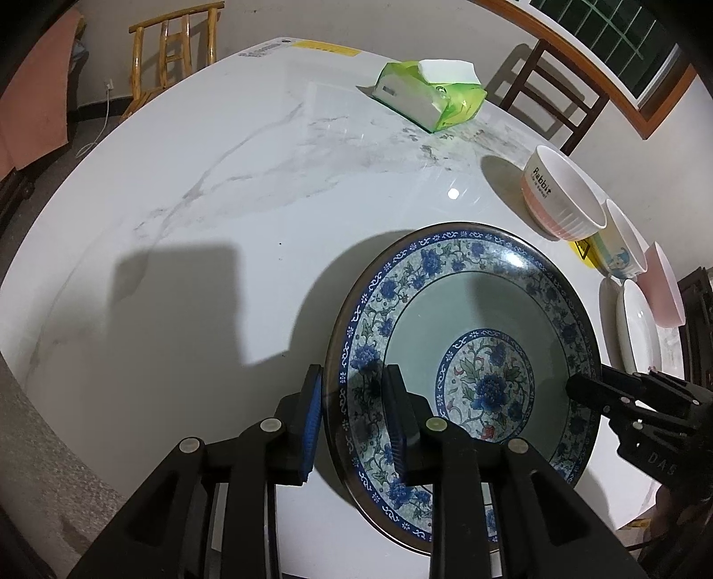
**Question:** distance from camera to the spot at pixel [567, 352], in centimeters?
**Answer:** ~15.1 cm

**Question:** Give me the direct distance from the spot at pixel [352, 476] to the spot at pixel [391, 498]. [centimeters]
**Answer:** ~2.4 cm

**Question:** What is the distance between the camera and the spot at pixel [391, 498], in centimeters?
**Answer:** ~9.9 cm

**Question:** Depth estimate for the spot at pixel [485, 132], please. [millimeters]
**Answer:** ~312 mm

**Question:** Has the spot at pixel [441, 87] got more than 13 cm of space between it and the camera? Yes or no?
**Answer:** Yes

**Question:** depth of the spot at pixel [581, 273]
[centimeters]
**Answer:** ~24.0 cm

